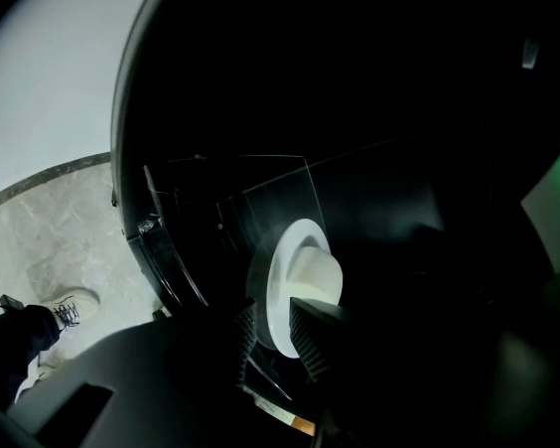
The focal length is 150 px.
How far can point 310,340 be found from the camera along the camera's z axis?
2.89 inches

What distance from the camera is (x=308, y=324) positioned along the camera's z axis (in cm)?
7.6

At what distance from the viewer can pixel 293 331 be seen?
9.5 centimetres

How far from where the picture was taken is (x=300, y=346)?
0.083 m

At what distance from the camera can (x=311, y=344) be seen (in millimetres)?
72

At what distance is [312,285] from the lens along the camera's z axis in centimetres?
12.8

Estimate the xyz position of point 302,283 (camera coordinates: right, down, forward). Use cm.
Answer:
(2.0, 5.3, 12.7)

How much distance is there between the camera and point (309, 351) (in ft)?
0.243

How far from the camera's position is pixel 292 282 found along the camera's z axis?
0.413 feet

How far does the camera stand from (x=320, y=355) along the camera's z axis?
0.064m
